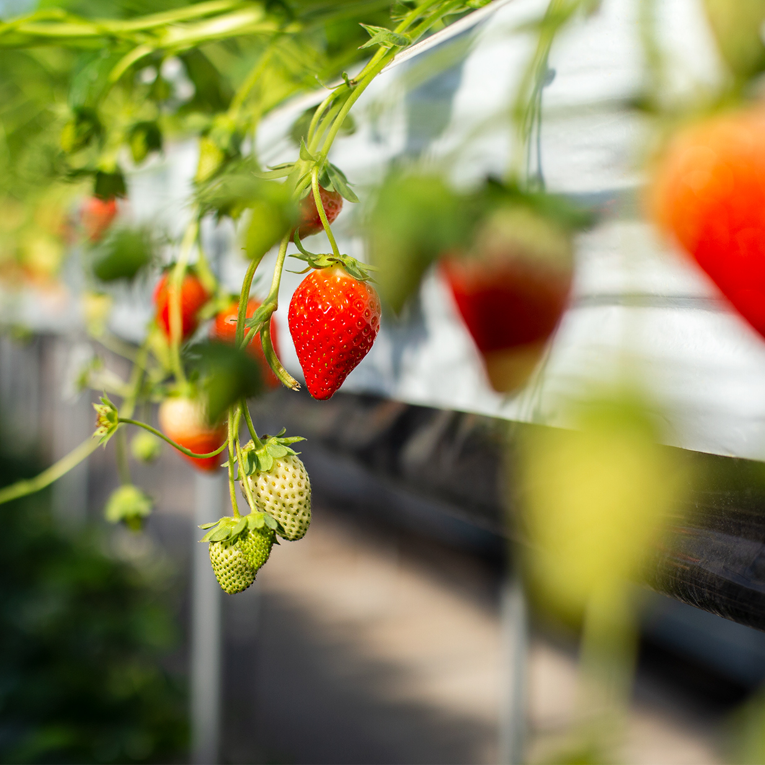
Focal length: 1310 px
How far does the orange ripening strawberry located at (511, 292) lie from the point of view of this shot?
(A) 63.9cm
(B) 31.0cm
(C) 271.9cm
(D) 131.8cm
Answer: B
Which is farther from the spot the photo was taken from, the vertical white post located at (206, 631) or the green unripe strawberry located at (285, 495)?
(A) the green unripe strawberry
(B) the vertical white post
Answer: B
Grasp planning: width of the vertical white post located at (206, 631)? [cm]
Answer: 2.7cm.
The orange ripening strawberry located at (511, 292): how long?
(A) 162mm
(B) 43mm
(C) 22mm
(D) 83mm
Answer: B
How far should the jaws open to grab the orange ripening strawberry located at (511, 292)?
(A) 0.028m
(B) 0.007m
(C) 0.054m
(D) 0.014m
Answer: A
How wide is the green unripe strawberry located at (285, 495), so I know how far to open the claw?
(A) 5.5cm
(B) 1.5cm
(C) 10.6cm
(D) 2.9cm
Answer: B
